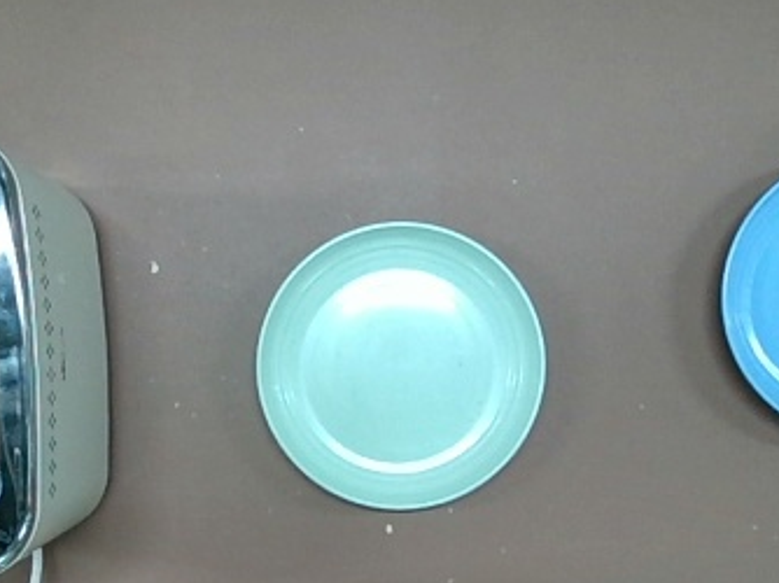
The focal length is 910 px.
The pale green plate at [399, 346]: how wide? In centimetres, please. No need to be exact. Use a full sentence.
The real-world width of the pale green plate at [399, 346] is close to 20 centimetres.

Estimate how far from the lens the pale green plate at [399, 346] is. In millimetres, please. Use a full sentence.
From the lens, the pale green plate at [399, 346] is about 638 millimetres away.

